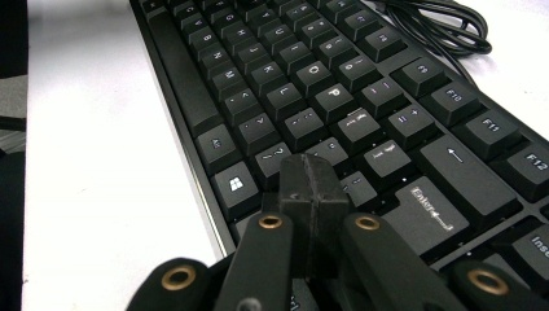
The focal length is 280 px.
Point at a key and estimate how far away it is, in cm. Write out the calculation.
Location: (324, 97)
Opposite edges: (319, 113), (348, 93)
Span in pixels = √((348 − 319)² + (113 − 93)²) = 35 px
True span ≈ 1.6 cm
Depth = focal length × true span ÷ span in pixels = 280 × 1.6 ÷ 35 = 12.8 cm
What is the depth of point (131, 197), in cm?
14.3
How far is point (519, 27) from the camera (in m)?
0.163
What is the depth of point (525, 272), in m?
0.085
